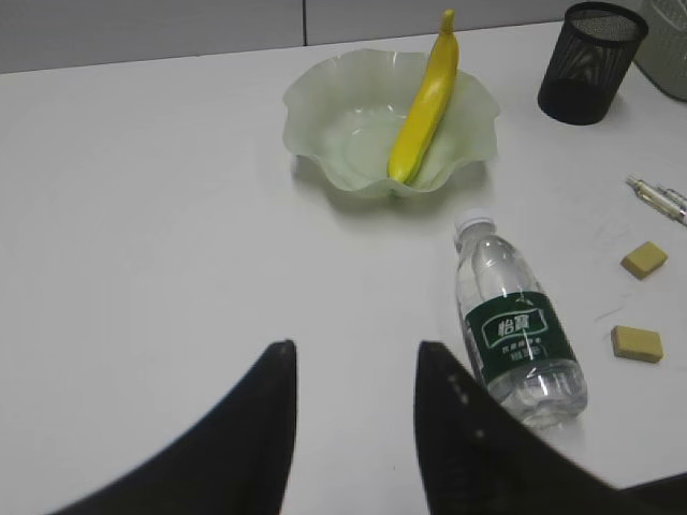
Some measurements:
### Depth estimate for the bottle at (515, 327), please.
36.2cm.

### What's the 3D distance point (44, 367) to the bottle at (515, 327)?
33.9cm.

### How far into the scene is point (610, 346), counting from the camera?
41.1cm.

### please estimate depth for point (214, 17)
63.3cm.

